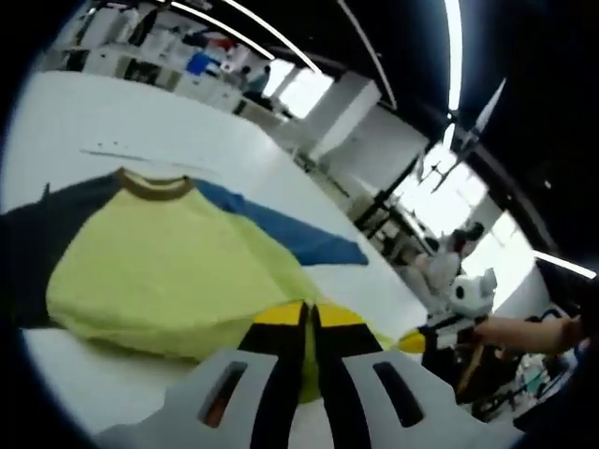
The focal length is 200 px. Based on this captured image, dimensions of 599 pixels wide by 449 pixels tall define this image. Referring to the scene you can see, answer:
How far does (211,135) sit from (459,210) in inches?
174.45

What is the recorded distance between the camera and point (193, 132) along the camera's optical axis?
42.5 cm

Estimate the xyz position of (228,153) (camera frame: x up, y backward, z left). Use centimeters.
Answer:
(17.0, -46.8, 20.3)

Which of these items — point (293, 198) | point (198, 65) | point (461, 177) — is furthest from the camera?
point (461, 177)

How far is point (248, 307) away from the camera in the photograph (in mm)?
181

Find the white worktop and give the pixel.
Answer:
(140, 131)

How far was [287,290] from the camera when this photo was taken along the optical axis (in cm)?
24.4

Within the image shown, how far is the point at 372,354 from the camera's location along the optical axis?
56 mm

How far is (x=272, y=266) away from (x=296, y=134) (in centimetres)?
258.1

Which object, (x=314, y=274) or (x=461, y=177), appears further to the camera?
(x=461, y=177)

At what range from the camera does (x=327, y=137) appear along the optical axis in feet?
12.606

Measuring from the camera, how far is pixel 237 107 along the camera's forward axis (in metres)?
2.110

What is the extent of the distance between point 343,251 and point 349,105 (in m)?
3.981

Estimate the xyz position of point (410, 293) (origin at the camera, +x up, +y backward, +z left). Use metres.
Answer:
(-0.236, -0.542, -0.329)

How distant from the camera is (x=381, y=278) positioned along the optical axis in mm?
488

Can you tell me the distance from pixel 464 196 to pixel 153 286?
15.273ft

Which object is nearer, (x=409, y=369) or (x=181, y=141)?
(x=409, y=369)

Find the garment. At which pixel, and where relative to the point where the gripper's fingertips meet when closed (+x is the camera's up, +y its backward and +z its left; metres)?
(178,267), offset (0.004, -0.037, 0.124)

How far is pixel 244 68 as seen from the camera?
3222 millimetres
